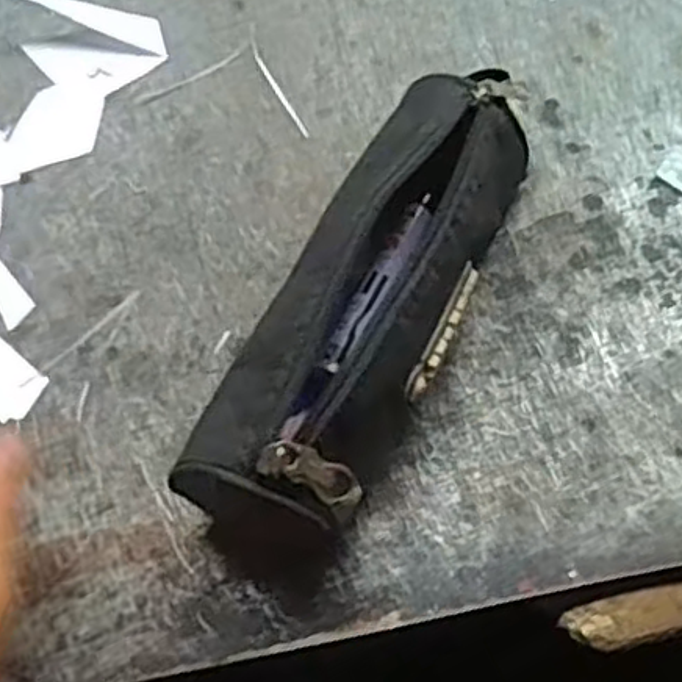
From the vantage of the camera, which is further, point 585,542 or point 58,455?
point 58,455

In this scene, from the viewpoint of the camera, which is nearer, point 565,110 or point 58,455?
point 58,455

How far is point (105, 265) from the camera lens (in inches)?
18.07

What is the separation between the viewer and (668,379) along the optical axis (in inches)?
16.03

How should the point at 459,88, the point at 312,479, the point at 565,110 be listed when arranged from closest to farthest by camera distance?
1. the point at 312,479
2. the point at 459,88
3. the point at 565,110

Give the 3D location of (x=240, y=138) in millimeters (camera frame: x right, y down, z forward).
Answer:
(-51, -106, 489)

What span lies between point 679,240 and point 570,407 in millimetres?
109

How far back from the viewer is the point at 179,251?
46.0cm

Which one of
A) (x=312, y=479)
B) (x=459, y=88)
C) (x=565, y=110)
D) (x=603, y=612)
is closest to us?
(x=312, y=479)

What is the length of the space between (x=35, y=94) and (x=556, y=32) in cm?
28.5

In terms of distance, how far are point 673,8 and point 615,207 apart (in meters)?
0.15

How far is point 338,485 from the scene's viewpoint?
0.34 meters

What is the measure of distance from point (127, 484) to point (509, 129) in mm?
228

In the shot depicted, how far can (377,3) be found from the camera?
20.73 inches

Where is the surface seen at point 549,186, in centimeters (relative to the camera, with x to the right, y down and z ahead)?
(10.7, -7.9, 46.1)

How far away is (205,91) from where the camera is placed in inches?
19.84

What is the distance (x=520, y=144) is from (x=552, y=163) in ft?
0.14

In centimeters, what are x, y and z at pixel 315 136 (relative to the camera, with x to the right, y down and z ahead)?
(-1.3, -10.6, 48.3)

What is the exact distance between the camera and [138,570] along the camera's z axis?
1.278ft

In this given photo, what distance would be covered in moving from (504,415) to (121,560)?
0.554ft

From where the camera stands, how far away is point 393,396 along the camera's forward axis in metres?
0.37

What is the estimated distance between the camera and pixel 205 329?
1.443 ft

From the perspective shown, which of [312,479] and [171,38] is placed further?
[171,38]
